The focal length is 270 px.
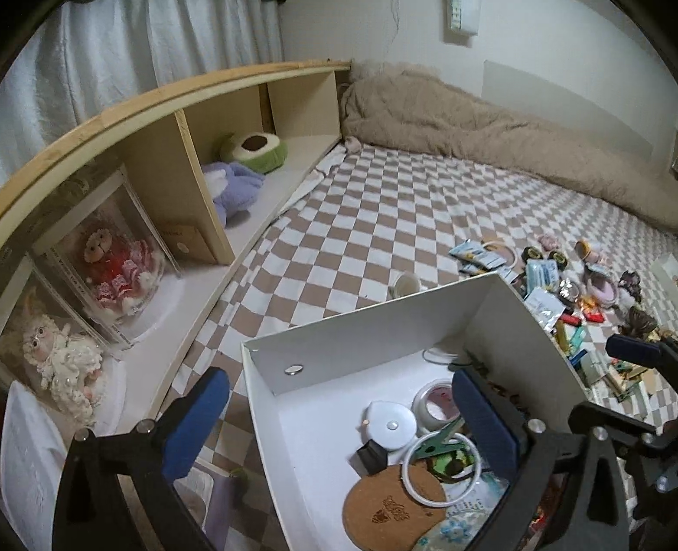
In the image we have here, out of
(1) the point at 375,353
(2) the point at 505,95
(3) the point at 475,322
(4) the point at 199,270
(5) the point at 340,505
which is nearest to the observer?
(5) the point at 340,505

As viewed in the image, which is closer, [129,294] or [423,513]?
[423,513]

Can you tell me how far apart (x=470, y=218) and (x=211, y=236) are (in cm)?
51.9

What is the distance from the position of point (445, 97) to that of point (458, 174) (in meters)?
0.320

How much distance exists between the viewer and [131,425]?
0.210 meters

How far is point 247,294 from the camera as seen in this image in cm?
37.4

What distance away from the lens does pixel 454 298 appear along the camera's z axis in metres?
0.253

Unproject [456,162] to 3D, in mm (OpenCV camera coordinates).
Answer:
(390, -383, 772)

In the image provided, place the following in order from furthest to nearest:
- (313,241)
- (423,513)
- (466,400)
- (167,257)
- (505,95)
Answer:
(505,95) > (313,241) > (167,257) > (423,513) > (466,400)

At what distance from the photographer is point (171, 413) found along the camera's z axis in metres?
0.070

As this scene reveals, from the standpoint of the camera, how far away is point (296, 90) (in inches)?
29.78

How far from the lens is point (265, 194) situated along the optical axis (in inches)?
21.82

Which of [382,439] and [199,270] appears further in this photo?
[199,270]

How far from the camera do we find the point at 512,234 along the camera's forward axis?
0.508 m

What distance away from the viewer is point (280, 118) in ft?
2.773

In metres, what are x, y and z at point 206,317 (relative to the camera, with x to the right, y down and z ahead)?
(-0.189, 0.057, 0.342)

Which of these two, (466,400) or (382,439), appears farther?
(382,439)

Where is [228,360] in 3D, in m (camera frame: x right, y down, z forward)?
(-0.137, 0.103, 0.299)

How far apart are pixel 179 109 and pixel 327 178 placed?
17.55 inches

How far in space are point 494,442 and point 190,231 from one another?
0.410 m

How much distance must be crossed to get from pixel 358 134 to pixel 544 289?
2.396 ft

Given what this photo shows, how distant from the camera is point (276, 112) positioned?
2.722ft

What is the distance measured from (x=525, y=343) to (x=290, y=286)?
12.58 inches
